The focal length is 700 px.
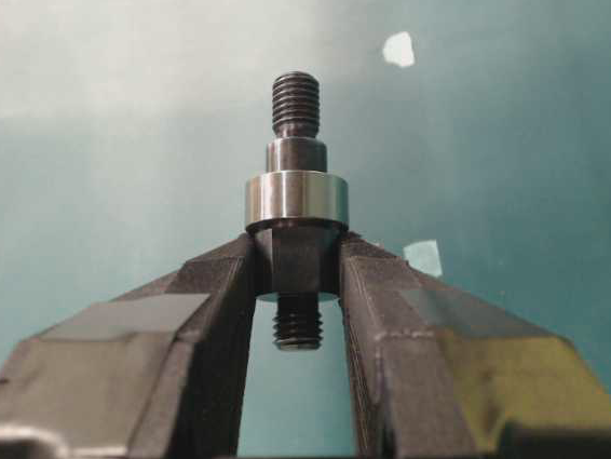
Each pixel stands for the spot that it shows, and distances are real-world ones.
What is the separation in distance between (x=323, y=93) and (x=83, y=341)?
8.07 inches

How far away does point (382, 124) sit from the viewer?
25.7cm

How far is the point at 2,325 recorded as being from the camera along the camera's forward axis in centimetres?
24.7

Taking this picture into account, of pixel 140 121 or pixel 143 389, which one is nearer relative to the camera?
pixel 143 389

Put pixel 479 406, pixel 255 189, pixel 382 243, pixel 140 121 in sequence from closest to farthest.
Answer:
pixel 479 406
pixel 255 189
pixel 382 243
pixel 140 121

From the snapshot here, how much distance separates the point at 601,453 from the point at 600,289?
17.4 cm

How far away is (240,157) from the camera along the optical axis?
26.1cm

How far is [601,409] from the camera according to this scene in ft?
0.210

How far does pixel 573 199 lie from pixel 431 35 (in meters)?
0.084

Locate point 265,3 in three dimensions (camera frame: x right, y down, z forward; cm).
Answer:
(-1.7, -9.3, 28.9)

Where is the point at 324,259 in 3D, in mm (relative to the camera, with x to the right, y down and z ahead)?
(4, 7, 153)

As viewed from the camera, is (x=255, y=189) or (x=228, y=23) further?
(x=228, y=23)

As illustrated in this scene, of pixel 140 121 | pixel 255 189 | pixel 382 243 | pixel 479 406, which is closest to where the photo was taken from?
pixel 479 406

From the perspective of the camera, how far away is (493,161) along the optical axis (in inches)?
9.60

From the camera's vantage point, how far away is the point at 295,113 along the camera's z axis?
16.1cm

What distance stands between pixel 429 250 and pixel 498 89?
2.67 inches

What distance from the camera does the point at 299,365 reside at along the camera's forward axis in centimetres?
22.6

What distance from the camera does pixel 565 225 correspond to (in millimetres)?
231

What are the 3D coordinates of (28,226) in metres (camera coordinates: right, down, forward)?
(-0.103, -0.001, 0.262)

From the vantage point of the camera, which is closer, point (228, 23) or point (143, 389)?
point (143, 389)

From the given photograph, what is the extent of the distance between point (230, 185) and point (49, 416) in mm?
196

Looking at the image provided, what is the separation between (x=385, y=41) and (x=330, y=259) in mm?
144

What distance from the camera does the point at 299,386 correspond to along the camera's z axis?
0.732 feet
